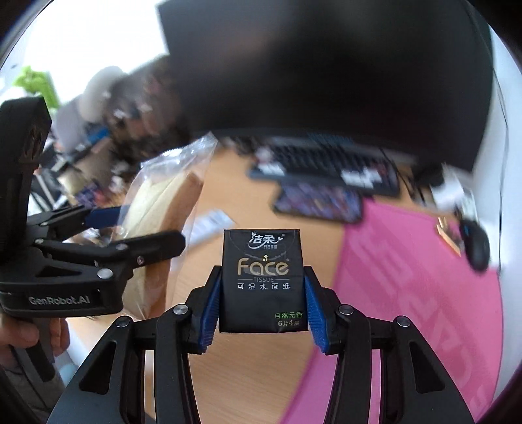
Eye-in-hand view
Depth comparison of the pink mat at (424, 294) and the keyboard: the farther is the keyboard.
The estimated width of the black tissue pack is 45 mm.
The camera depth at the dark monitor is 210 mm.
